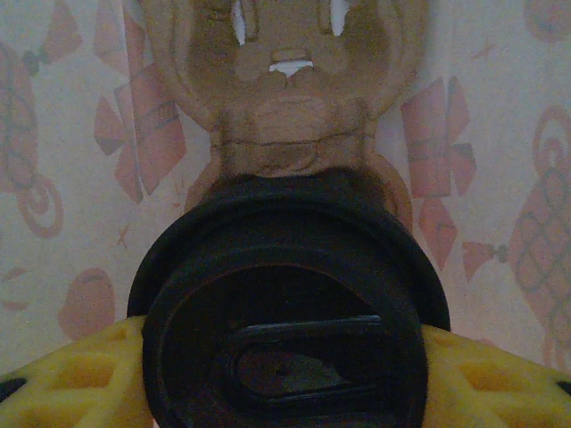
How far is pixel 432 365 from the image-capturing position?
0.071 metres

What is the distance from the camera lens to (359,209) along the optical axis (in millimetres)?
80

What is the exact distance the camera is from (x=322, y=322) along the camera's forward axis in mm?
76

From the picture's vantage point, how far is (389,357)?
2.94 inches

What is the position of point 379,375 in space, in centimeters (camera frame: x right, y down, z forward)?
(1.9, 3.4, 7.2)

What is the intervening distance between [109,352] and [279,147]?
0.075m

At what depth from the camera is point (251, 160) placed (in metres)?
0.117

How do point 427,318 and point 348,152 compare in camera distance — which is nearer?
point 427,318

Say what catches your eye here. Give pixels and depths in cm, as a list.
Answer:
- takeout coffee [285,304]: 7.8 cm
- pulp carrier [286,134]: 11.3 cm

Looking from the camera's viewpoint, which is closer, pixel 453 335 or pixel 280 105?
pixel 453 335

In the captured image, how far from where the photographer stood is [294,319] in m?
0.078

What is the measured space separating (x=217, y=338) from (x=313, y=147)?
66 mm

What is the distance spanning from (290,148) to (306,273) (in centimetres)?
5.2

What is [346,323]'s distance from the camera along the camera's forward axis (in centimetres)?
7.5

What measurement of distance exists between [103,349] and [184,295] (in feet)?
0.070

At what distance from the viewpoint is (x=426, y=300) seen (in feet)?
0.288

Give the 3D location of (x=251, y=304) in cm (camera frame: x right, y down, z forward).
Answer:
(-0.9, 2.1, 7.9)

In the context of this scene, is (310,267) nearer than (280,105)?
Yes
